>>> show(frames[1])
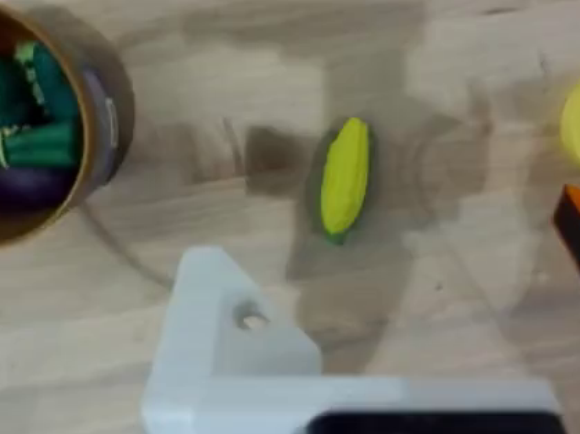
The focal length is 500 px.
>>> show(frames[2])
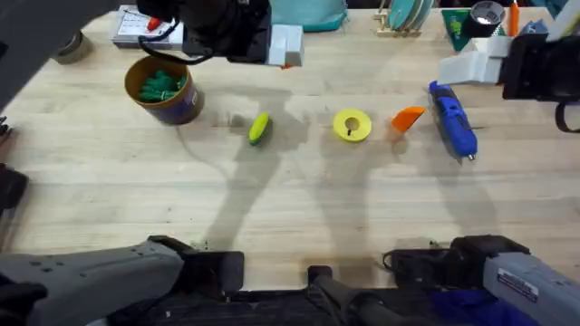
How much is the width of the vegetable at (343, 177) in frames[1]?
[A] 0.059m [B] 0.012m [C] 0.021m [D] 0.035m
[D] 0.035m

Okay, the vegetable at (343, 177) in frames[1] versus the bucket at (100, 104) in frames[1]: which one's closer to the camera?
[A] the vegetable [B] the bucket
[B] the bucket

